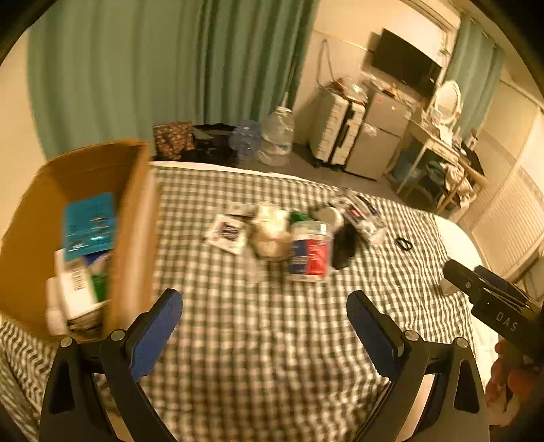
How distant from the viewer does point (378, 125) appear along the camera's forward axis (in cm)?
125.5

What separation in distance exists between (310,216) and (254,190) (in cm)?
12.1

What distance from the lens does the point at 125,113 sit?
0.713 metres

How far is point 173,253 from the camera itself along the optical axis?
30.3 centimetres

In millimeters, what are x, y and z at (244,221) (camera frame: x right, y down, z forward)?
(-34, -18, 361)

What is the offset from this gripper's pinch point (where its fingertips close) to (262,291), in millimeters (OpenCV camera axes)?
(-2, 50, 161)

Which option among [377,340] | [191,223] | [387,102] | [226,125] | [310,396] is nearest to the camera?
[377,340]

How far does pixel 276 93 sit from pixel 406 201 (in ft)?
4.970

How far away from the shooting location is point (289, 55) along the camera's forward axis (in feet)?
4.105

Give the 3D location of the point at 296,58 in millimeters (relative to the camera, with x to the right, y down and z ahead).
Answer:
(268, -1429, 1266)

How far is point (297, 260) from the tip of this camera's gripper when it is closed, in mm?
143

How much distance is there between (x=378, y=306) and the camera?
0.961ft

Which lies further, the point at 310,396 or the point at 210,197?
the point at 210,197

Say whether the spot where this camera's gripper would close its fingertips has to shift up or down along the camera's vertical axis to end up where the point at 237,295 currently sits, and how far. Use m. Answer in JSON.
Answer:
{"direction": "down", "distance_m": 0.053}

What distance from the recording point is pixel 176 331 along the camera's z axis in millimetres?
233

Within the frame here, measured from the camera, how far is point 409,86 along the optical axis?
117.0 centimetres

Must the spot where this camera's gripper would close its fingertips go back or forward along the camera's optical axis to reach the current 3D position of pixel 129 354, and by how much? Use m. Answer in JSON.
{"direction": "back", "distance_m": 0.076}

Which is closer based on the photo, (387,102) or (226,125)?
(387,102)

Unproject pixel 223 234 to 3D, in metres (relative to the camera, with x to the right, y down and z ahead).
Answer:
(-0.067, 0.004, 0.337)

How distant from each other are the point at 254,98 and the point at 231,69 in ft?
1.163

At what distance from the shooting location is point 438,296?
0.314 m

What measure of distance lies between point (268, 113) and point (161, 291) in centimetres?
185.9

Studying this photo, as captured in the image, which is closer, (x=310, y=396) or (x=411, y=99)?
(x=310, y=396)

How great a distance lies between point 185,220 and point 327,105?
147.8cm

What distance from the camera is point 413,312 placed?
29.0 centimetres

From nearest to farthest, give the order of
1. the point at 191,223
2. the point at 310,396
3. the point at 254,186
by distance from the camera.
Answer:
the point at 310,396
the point at 191,223
the point at 254,186

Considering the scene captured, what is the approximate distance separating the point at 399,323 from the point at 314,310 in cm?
16.0
